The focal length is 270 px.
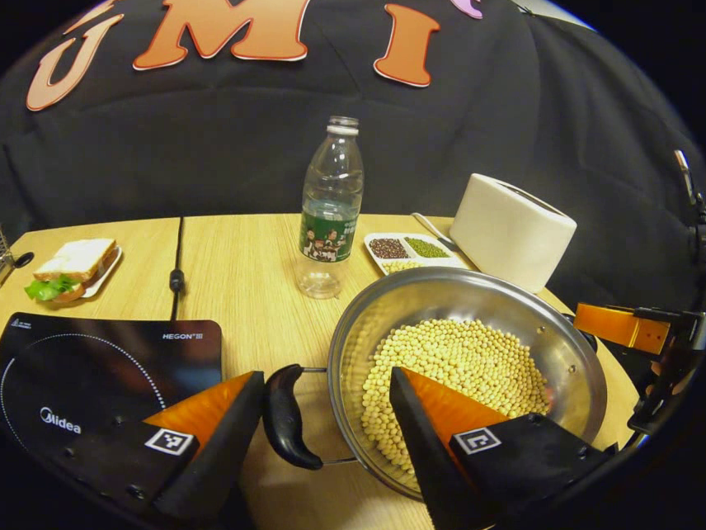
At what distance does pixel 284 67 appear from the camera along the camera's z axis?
0.329 meters

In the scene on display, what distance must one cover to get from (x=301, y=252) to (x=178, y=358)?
189 mm

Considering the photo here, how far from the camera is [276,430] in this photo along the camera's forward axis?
10.4cm

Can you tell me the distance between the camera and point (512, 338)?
0.258 metres

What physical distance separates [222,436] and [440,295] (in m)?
0.246

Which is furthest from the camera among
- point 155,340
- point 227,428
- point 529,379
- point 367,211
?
point 367,211

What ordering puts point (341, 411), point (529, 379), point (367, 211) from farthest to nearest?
point (367, 211) → point (529, 379) → point (341, 411)

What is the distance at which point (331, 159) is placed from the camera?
9.53 inches

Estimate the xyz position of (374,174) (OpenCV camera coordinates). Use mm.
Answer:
(56, -242, 591)

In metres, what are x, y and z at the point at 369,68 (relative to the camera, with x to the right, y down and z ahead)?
(0.049, -0.444, 0.390)

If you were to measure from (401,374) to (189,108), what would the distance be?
0.524 m

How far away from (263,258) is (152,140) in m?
0.344

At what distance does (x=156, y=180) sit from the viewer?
15.14 inches

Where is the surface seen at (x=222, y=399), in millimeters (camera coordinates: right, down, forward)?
(-61, 76, 101)

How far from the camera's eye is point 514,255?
1.203ft

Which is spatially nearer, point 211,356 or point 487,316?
point 211,356

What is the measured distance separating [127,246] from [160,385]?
1.123 feet

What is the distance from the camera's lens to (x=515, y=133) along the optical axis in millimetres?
641

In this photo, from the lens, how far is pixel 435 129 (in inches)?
21.67

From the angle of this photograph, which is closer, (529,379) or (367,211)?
(529,379)

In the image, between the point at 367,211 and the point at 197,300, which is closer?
the point at 197,300

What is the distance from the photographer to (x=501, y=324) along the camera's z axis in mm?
268

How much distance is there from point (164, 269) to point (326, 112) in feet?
1.412
